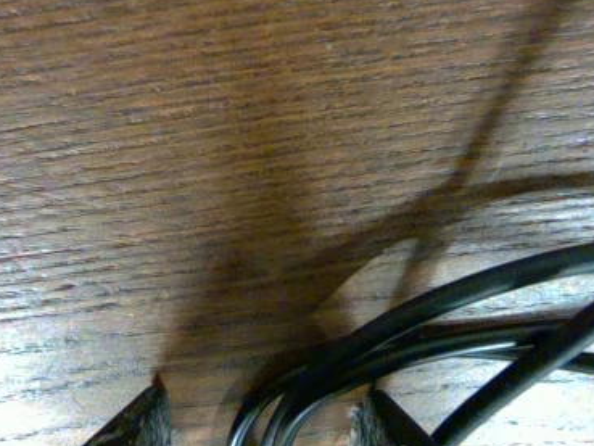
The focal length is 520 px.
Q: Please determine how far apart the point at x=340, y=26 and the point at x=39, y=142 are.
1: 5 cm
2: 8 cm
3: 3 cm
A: 1: 5 cm
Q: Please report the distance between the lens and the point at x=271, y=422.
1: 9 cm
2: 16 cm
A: 1: 9 cm
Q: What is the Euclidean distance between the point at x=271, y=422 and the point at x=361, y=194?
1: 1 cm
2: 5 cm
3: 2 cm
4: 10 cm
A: 2: 5 cm
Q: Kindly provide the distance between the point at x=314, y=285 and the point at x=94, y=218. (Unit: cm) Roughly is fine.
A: 4 cm
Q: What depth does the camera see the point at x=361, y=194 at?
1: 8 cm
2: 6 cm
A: 1: 8 cm
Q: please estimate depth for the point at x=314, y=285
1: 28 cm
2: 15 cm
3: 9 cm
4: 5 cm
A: 3: 9 cm
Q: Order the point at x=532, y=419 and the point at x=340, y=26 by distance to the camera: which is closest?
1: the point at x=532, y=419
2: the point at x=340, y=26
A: 2: the point at x=340, y=26
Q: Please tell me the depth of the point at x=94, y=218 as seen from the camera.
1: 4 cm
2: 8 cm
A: 2: 8 cm
